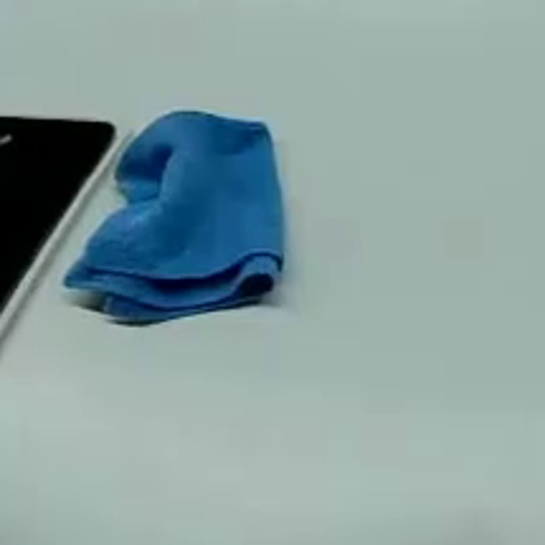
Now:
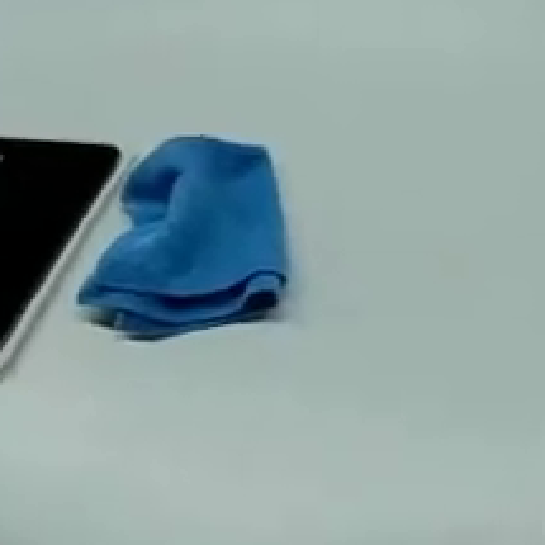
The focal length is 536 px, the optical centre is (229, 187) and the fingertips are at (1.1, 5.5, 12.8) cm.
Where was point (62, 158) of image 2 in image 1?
[57, 136]
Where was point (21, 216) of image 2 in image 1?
[12, 196]
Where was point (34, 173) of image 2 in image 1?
[28, 152]
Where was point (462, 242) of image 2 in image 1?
[470, 223]
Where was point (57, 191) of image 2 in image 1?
[49, 170]
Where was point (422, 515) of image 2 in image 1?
[418, 516]
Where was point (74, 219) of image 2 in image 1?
[66, 199]
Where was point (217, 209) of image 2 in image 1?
[212, 188]
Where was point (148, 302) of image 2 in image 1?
[138, 286]
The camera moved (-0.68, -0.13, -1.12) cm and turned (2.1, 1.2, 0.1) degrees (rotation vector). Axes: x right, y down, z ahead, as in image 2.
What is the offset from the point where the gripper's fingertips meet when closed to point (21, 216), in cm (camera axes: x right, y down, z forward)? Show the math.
In image 1: (12, 196)
Lens distortion: too large to triangulate
Estimated depth ≈ 28.6 cm
Right of the camera ≈ -11.7 cm
Down from the camera ≈ 1.6 cm
From the fingertips = (right, down, depth) - fingertips = (-11.7, 1.6, 28.6) - (1.1, 5.5, 12.8) = (-12.8, -3.9, 15.8) cm
Between the fingers? no
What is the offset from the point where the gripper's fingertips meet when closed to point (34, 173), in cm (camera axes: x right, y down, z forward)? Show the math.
In image 1: (28, 152)
Lens distortion: small
Without the rotation = (28, 152) rotated by (-2.1, -1.2, -0.1) degrees = (15, 172)
Parallax in x = 15 - 34 = -19 px
Pixels from centre = 15 - 229 = -214 px
Depth = (focal length × move right - pixels from centre × move ahead) / parallax = (536 × (-0.68) - (-214) × (-1.12)) / (-19) = (-364.48 - 239.68) / (-19) = -604.16 / (-19) = 31.8 cm
Right of the camera ≈ -12.2 cm
Down from the camera ≈ -0.9 cm
From the fingertips = (right, down, depth) - fingertips = (-12.2, -0.9, 31.8) - (1.1, 5.5, 12.8) = (-13.3, -6.4, 19.0) cm
Between the fingers? no
